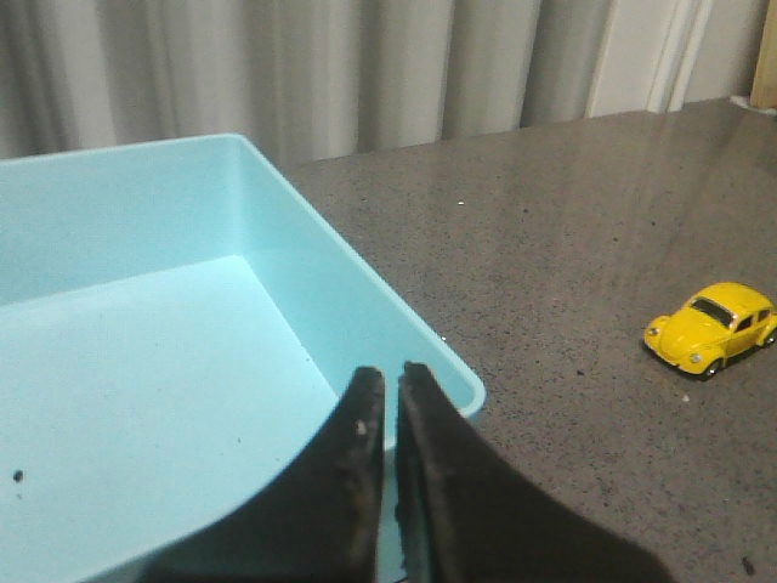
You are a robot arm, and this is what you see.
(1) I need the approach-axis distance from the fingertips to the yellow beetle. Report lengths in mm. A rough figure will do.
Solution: 258 millimetres
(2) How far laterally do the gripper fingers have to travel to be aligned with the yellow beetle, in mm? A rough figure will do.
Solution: right by 227 millimetres
